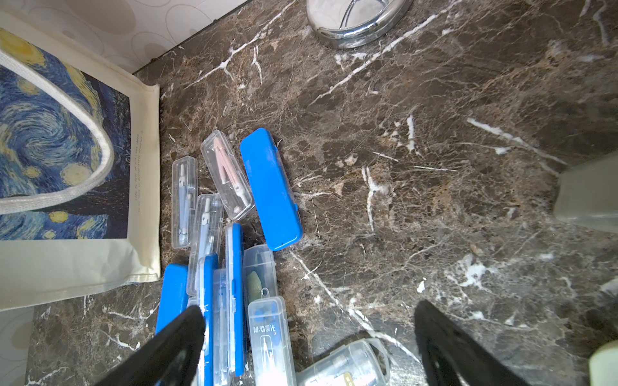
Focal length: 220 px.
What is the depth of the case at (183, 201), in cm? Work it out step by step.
Real size: about 14.0 cm
Edge pixels: (183, 157), (183, 247)
Size in the image = 247 - 157 = 90 px
Depth = focal length * real size / size in the image = 220 * 14.0 / 90 = 34.2 cm
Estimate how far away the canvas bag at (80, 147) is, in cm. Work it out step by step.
Real size: about 32.8 cm
Edge pixels: (80, 46), (80, 296)
Size in the image = 296 - 46 = 250 px
Depth = focal length * real size / size in the image = 220 * 32.8 / 250 = 28.9 cm
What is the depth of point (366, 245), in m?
0.24
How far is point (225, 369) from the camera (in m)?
0.24
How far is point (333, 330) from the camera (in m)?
0.24
